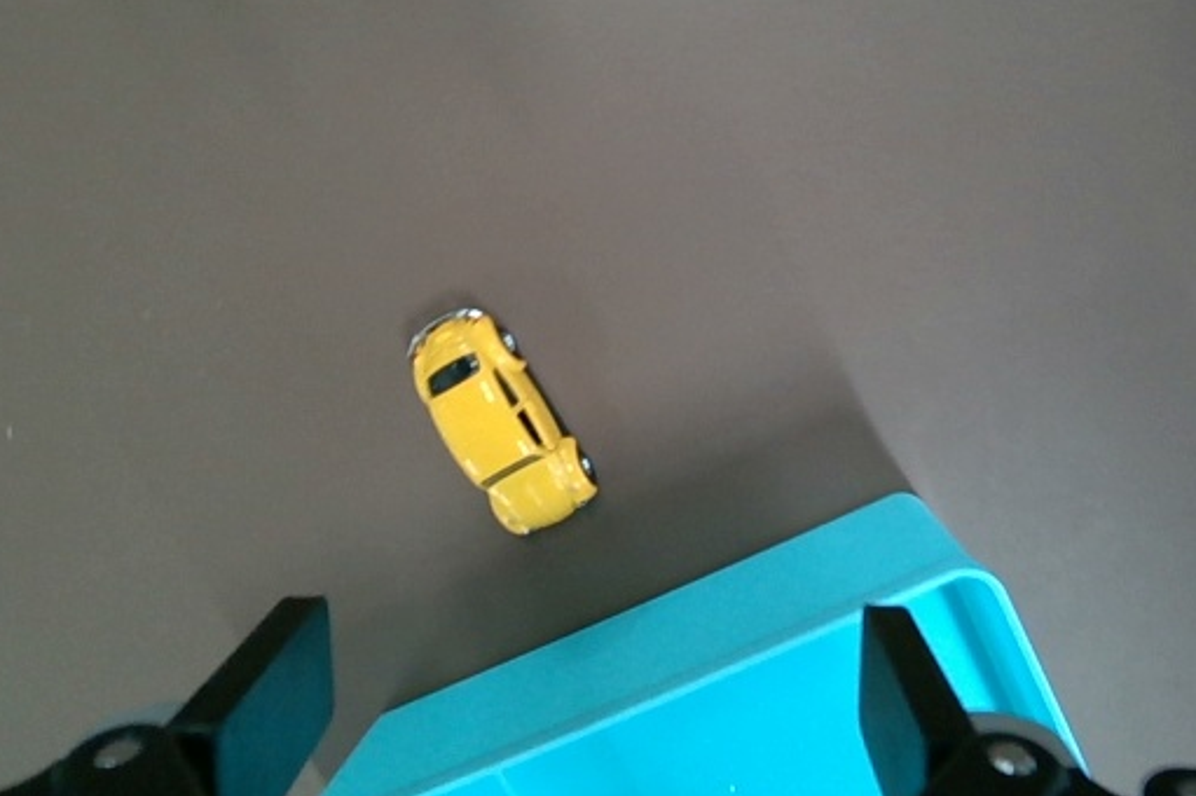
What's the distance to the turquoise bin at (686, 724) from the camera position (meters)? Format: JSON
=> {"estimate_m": 0.456}
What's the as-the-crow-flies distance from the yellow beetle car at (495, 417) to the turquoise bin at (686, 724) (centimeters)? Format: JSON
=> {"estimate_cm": 19.5}
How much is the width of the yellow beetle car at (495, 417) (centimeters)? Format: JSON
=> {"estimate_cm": 4.8}
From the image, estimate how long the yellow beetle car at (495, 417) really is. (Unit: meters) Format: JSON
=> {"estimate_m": 0.107}
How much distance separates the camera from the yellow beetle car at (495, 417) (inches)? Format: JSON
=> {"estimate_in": 15.5}
